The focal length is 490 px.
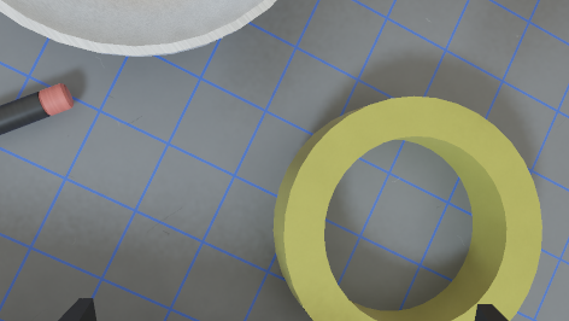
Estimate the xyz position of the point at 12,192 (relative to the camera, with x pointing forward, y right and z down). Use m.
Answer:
(0.190, -0.109, 0.013)

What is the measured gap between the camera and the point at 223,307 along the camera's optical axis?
0.674 feet

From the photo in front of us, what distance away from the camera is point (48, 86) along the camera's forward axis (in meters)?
0.193

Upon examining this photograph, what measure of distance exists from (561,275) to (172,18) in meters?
0.209

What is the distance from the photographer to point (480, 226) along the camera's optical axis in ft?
0.726

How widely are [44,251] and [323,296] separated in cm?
11.3

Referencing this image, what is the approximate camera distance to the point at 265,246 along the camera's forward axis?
209 millimetres

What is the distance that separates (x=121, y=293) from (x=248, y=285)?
0.174 ft

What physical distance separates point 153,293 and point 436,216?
0.421 feet

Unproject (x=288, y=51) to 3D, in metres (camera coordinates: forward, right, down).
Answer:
(0.212, 0.002, -0.047)

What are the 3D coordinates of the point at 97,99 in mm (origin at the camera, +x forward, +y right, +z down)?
(196, -77, -25)

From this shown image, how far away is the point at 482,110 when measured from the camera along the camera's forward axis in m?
0.229

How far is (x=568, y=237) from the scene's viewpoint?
23.6 centimetres

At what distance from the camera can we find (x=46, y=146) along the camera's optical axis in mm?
192

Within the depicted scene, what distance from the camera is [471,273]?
21.7cm

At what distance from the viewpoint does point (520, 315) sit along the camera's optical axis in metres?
0.231

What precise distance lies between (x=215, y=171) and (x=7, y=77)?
0.091 metres
